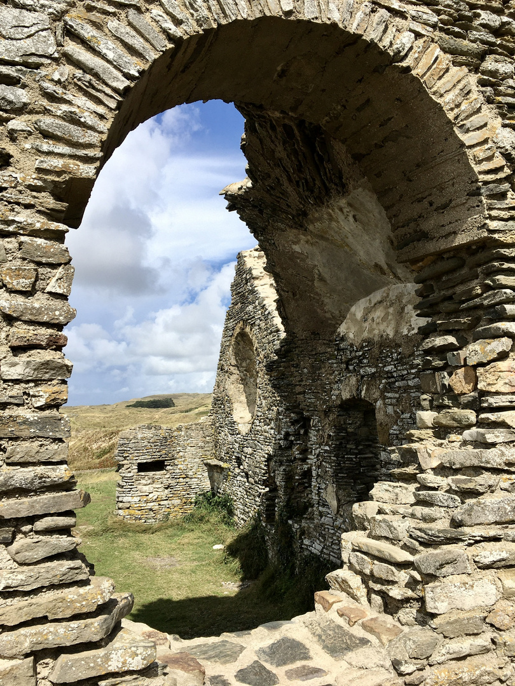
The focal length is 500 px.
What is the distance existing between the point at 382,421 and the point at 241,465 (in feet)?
19.5

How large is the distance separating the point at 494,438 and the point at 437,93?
7.95 ft

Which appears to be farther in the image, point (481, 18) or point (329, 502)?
point (329, 502)

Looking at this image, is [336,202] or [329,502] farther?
[329,502]

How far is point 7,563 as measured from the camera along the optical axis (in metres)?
2.16

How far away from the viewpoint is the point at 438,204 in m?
3.92

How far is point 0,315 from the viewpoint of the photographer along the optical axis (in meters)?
2.32

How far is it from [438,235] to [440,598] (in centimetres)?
259

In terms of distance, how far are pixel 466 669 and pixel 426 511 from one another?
868mm

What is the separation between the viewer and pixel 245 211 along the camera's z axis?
684 cm

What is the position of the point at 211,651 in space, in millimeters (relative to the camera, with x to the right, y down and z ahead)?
(-264, 1765, 2846)

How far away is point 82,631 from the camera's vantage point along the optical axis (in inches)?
86.4

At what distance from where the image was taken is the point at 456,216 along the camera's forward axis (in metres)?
3.80

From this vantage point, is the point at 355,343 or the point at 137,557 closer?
the point at 355,343

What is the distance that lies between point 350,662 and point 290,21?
3730 millimetres

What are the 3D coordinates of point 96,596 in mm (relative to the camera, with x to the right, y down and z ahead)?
(-733, 1155, 2264)

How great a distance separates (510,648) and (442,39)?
13.2 feet

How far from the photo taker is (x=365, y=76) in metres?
3.52

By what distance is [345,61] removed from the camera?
3438mm

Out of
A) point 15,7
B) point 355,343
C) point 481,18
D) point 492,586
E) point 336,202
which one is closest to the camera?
point 15,7

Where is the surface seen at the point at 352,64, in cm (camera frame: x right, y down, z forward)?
(66, -193, 345)

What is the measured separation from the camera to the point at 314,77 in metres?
3.58

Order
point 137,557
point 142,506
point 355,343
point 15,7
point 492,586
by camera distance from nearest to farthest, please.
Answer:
point 15,7 < point 492,586 < point 355,343 < point 137,557 < point 142,506
